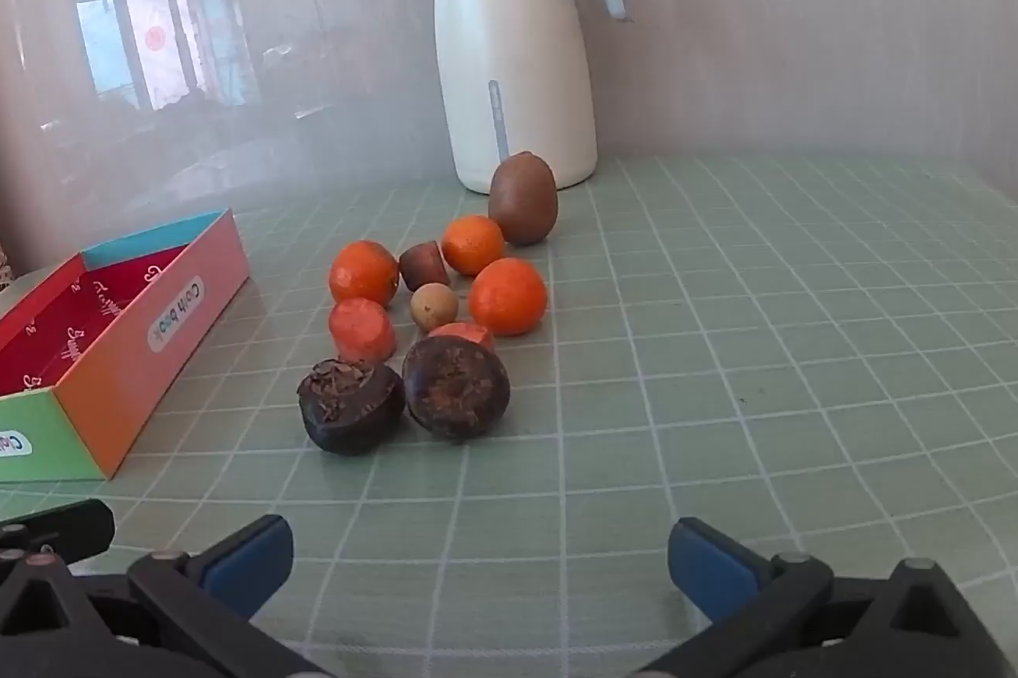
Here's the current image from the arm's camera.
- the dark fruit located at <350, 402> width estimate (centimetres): 4.3
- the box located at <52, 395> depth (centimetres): 20.8
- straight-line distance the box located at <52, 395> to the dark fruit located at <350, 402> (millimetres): 142
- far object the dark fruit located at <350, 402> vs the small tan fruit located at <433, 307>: small tan fruit
